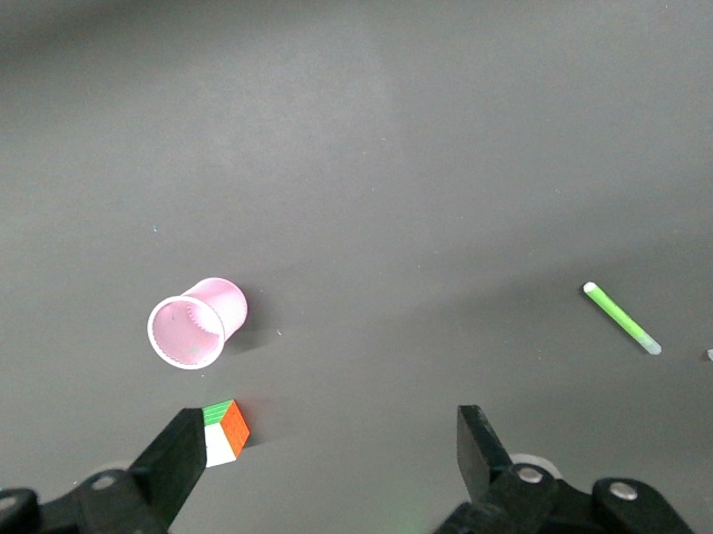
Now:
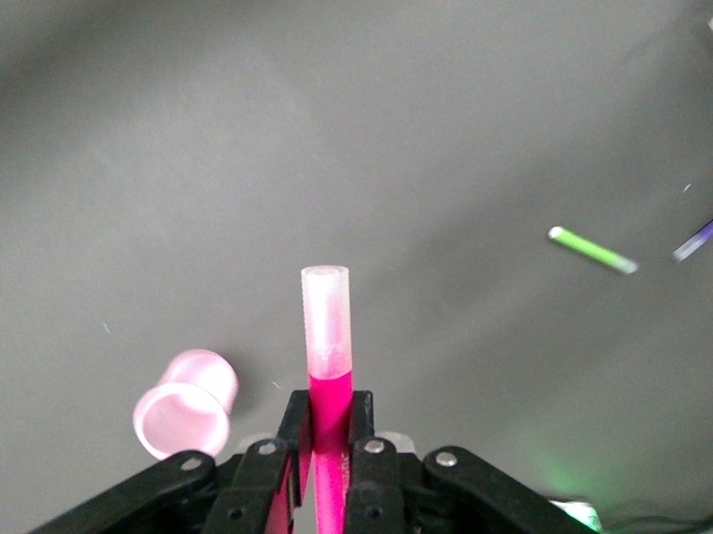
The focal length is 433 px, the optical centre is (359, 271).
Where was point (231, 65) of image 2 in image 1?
[337, 32]
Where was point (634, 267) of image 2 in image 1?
[658, 350]
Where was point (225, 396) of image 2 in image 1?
[230, 325]
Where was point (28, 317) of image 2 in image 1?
[97, 198]
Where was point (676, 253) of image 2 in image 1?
[708, 353]
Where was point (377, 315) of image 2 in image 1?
[390, 303]
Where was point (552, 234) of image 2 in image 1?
[586, 288]
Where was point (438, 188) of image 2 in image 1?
[488, 206]
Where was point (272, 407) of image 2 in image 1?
[269, 351]
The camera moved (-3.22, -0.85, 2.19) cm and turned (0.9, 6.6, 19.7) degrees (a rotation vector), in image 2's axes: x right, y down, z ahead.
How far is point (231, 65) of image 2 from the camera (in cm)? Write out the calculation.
In image 1: (337, 32)
Lens distortion: small
Without the rotation = (337, 32) rotated by (-0.9, -6.6, -19.7) degrees = (208, 65)
Disparity in x = 208 − 231 = -23 px
Pixels from centre = 208 − 359 = -151 px
Depth = (focal length × move right − pixels from centre × move ahead) / disparity = (433 × (-3.22) − (-151) × 2.19) / (-23) = (-1394.26 − (-330.69)) / (-23) = -1063.57 / (-23) = 46.2 cm
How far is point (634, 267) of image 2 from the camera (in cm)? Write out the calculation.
In image 1: (658, 350)
Lens distortion: small
Without the rotation = (658, 350) rotated by (-0.9, -6.6, -19.7) degrees = (600, 261)
Disparity in x = 600 − 634 = -34 px
Pixels from centre = 600 − 359 = 241 px
Depth = (focal length × move right − pixels from centre × move ahead) / disparity = (433 × (-3.22) − 241 × 2.19) / (-34) = (-1394.26 − 527.79) / (-34) = -1922.05 / (-34) = 56.5 cm
